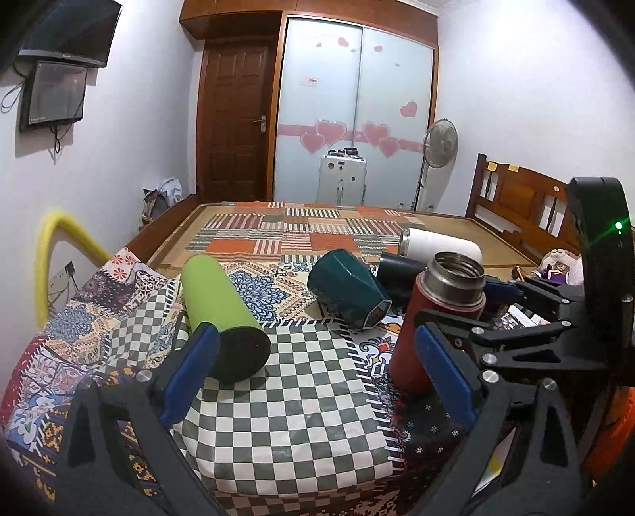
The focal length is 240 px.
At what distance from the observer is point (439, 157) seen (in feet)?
5.514

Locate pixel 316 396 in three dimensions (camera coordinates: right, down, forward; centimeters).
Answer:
(-0.2, 12.5, 19.1)

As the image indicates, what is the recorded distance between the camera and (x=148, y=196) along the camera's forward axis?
1.496m

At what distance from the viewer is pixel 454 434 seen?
14.4 cm

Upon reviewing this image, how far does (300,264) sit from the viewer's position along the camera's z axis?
1.365 ft

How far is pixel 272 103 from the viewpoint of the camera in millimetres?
1757

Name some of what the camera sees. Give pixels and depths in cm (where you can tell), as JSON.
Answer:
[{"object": "green bottle", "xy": [222, 310], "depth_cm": 19.7}, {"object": "teal cup", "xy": [349, 294], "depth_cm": 26.1}, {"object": "cloth-covered table", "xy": [302, 401], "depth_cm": 18.5}, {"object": "yellow tube", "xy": [43, 258]}, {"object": "striped quilt", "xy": [302, 230], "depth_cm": 104.0}]

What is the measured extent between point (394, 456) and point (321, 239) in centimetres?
87.3

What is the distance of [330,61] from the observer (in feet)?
5.483

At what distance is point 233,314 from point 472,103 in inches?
87.26

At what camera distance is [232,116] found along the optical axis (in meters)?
2.257

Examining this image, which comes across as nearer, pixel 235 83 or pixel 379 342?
pixel 379 342

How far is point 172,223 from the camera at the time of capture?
0.912 metres

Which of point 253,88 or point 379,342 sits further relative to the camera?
point 253,88

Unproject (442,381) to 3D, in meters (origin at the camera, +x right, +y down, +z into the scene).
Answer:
(0.051, 0.052, 0.081)

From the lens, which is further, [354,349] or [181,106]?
[181,106]

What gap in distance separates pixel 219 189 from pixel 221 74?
54.69 inches

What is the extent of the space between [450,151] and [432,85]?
33.62 inches
